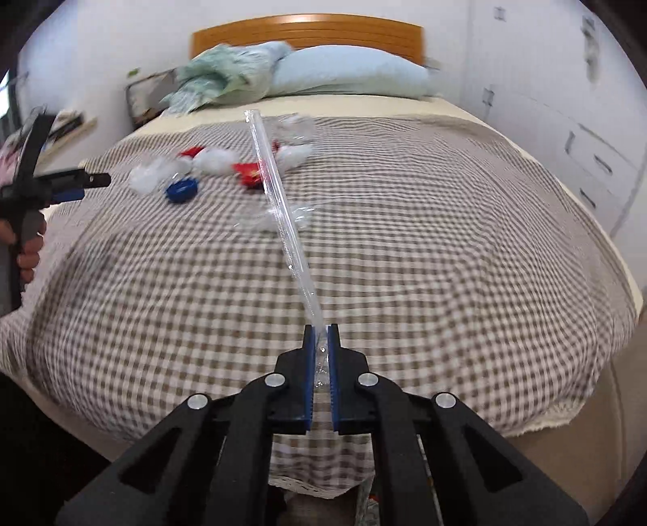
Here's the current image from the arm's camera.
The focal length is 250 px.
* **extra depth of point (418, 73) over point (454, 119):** 28.6 cm.
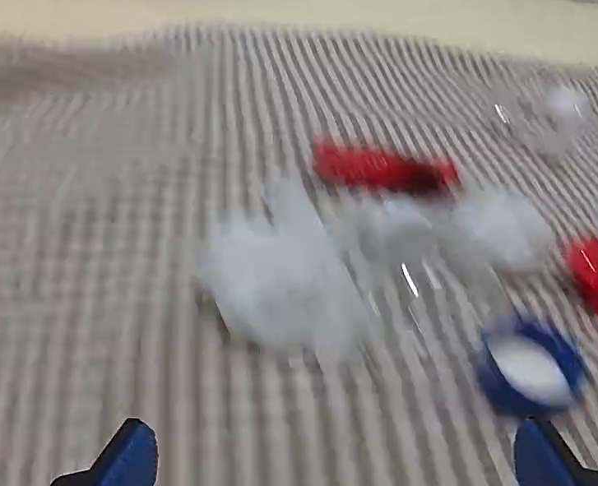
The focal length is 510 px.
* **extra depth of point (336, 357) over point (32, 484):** 5.7 cm.
